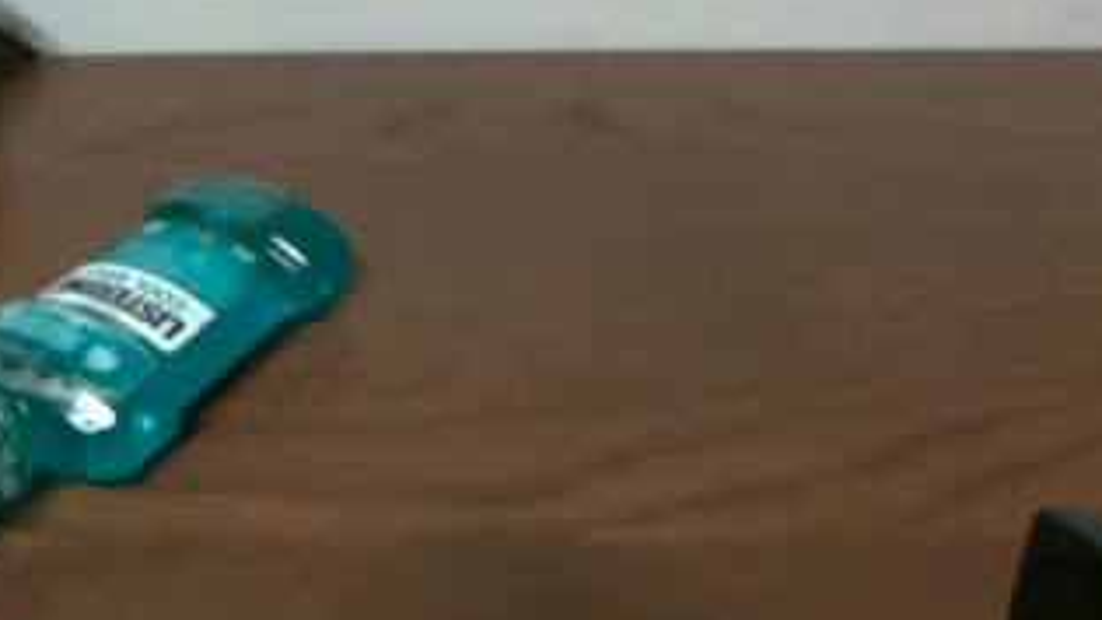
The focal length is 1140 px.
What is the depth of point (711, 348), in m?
0.400
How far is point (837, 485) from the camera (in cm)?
34.5
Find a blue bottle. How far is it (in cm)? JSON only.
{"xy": [85, 366], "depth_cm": 33.4}
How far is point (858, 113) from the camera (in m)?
0.558
